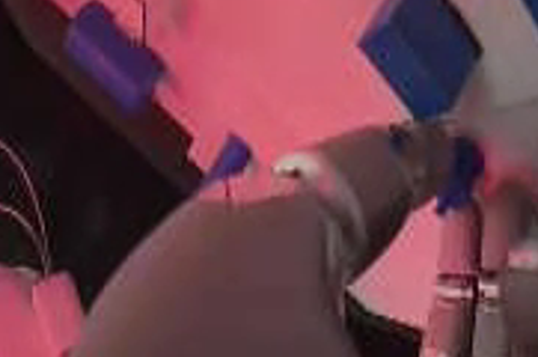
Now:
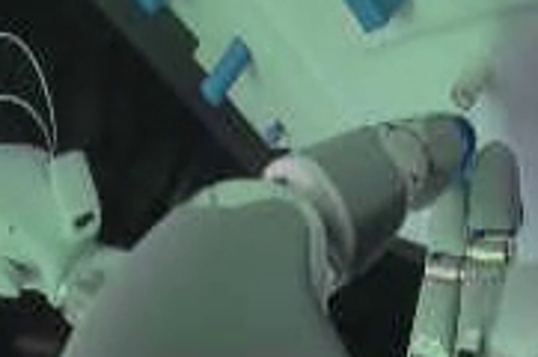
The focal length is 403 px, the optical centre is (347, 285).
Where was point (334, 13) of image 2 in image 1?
[360, 97]
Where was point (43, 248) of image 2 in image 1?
out of view
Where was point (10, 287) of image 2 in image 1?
out of view
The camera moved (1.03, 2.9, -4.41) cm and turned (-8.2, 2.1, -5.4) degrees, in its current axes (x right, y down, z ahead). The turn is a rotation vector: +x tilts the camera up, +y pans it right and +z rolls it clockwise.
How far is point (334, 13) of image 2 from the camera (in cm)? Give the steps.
Same point in image 1: (360, 97)
Lens distortion: too large to triangulate
Depth ≈ 16.7 cm
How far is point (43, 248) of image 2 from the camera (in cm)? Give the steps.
Same point in image 1: out of view, so can't triangulate
Depth ≈ 28.8 cm
